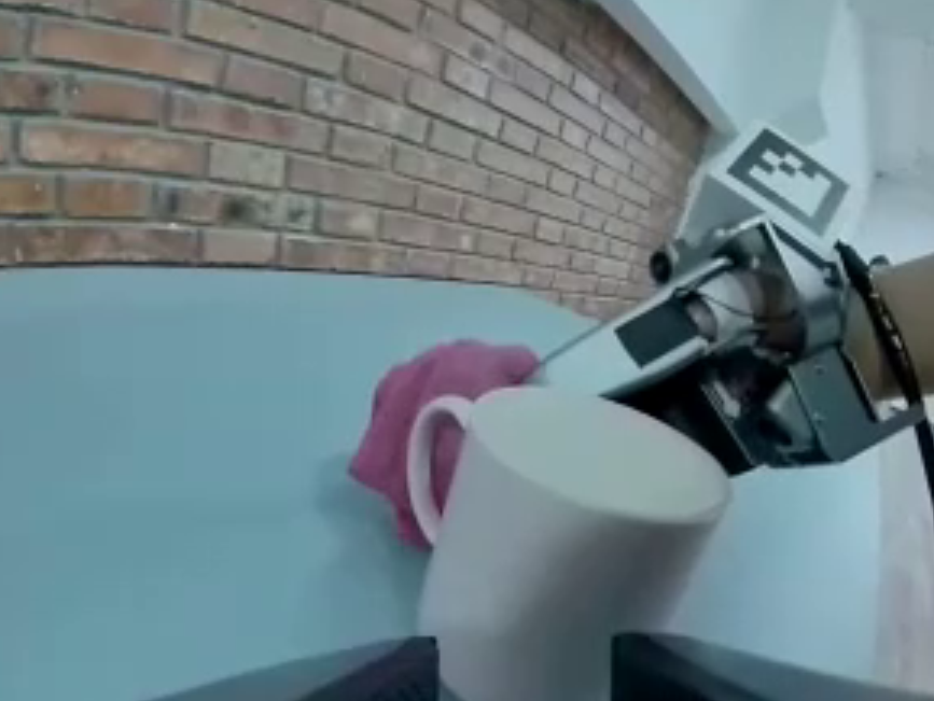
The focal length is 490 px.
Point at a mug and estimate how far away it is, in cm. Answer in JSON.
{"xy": [560, 537], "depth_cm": 11.1}
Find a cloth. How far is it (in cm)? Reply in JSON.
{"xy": [392, 424], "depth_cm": 20.1}
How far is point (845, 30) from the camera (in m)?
1.253
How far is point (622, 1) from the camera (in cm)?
80.6
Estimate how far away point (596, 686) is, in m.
0.129
